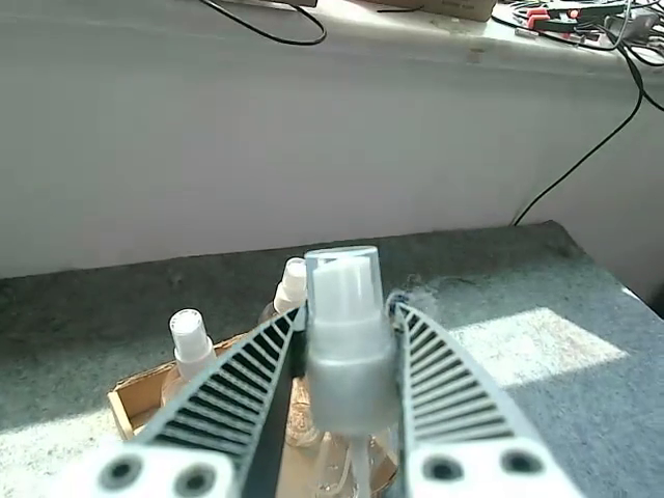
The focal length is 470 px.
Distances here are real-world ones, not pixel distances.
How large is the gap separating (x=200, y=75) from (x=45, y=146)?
136mm

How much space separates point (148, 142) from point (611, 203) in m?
0.700

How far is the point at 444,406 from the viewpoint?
0.091 meters

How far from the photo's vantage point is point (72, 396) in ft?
1.187

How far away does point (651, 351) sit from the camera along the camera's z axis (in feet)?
1.771

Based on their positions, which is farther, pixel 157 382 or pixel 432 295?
pixel 432 295

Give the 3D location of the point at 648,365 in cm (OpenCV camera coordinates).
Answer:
(35.2, 13.0, 52.0)

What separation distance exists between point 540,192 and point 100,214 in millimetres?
568

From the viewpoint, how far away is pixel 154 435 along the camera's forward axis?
8.5 centimetres

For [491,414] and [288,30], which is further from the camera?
[288,30]

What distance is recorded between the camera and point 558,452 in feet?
1.344

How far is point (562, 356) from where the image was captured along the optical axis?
505mm

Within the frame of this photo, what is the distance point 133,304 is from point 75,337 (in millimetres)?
57

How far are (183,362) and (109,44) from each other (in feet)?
0.794

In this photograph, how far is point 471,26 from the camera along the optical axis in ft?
1.513

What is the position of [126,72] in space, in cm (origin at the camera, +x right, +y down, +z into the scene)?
(-15.9, -13.7, 36.3)

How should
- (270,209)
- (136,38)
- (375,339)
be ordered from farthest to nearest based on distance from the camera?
(270,209) > (136,38) > (375,339)

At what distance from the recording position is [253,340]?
0.115 metres

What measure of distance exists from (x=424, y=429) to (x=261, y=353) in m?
0.042

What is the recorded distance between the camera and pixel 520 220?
0.697 meters

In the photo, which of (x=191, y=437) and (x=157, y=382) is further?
(x=157, y=382)

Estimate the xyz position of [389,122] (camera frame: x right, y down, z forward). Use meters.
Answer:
(0.061, -0.133, 0.493)

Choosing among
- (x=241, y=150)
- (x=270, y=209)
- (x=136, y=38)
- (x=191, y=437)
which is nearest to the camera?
(x=191, y=437)
